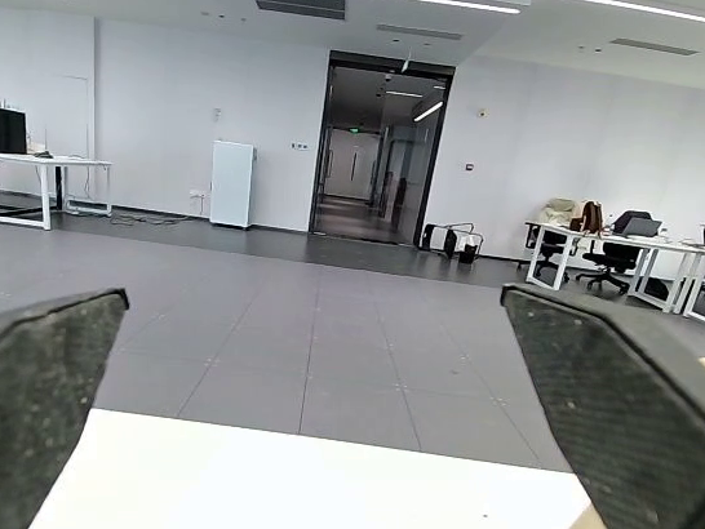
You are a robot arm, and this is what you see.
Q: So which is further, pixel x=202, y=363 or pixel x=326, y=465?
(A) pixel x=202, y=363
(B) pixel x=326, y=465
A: A
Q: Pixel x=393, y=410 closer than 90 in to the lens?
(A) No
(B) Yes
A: B
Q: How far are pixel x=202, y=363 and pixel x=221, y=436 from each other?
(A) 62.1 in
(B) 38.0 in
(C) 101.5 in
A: A
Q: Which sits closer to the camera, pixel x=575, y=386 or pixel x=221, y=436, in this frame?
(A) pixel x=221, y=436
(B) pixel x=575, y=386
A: B
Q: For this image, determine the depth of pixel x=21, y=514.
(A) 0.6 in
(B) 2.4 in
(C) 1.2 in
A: B
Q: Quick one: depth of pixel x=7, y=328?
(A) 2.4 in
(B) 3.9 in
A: A
